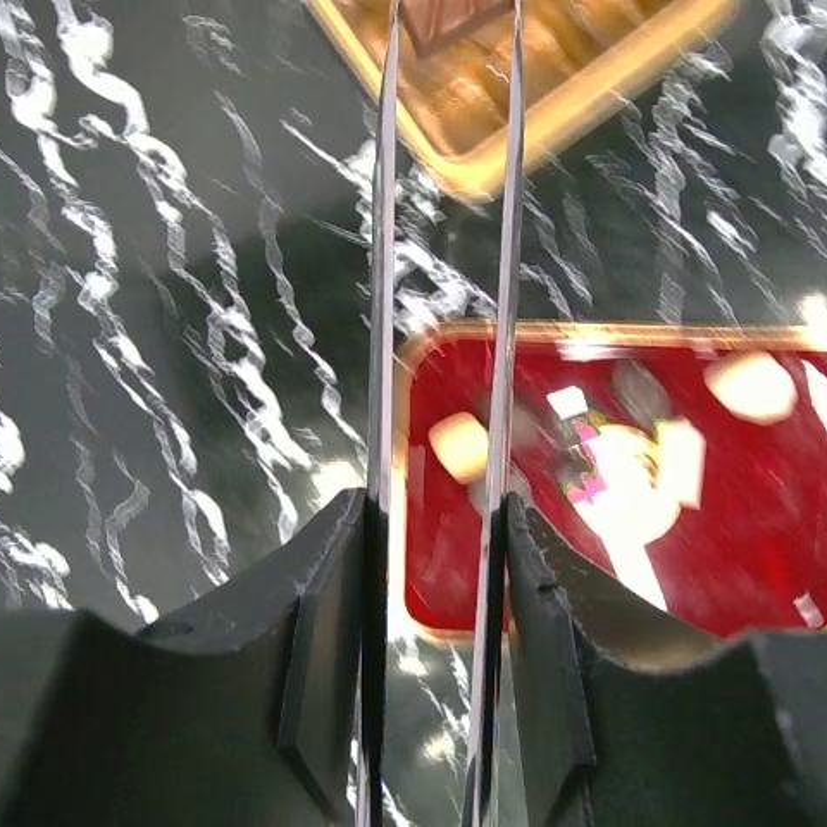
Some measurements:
> What's the distance from the claw tips to the gold tin @ (645,38)? (in cm) Digits only.
24.8
> How close are the fingertips to the glossy red tray @ (760,559), distance-wise? (in cm) Digits only.
28.1
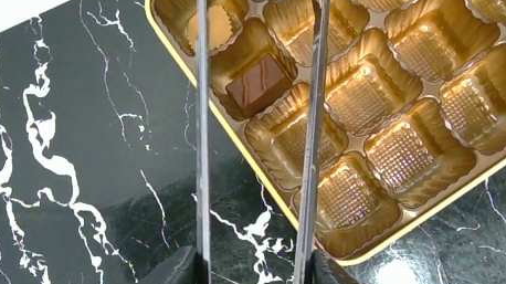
> What's the distance from the claw tips to the gold tin @ (472,43)? (in cm) Digits only.
17.0
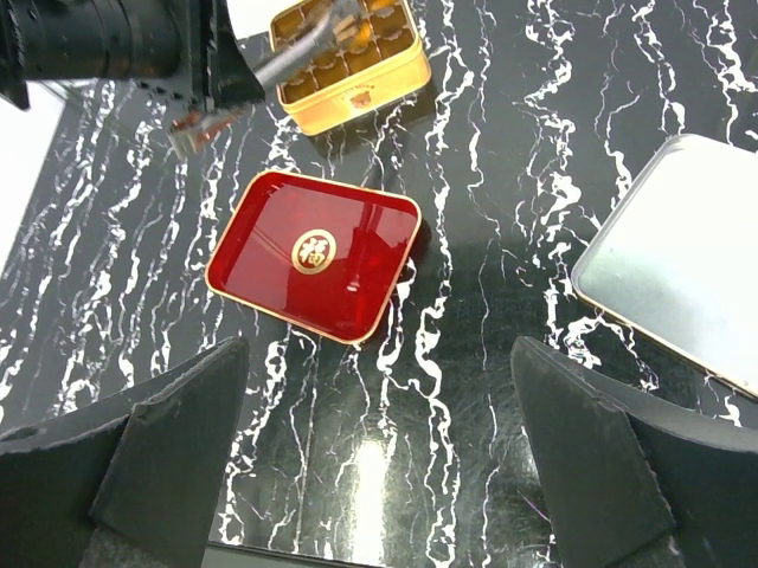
> What's the distance from the claw tips to the glossy red tray @ (312,253)? (in cm) Digits only.
39.7
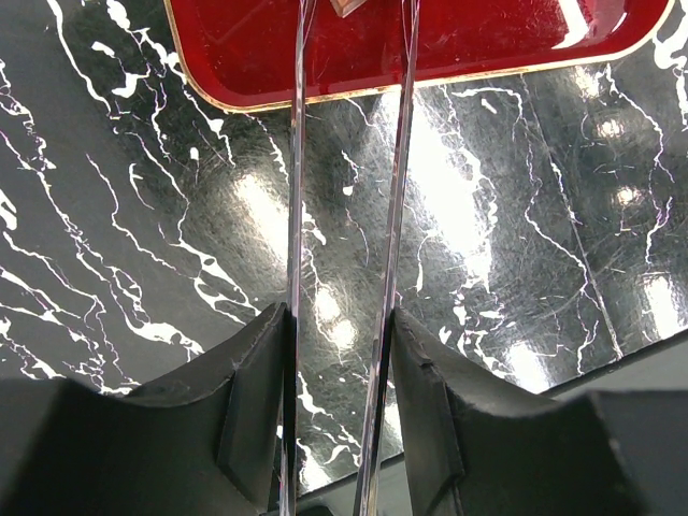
> What's the distance from the claw tips to the glossy red tray @ (234,43)? (in cm) Digits only.
15.9
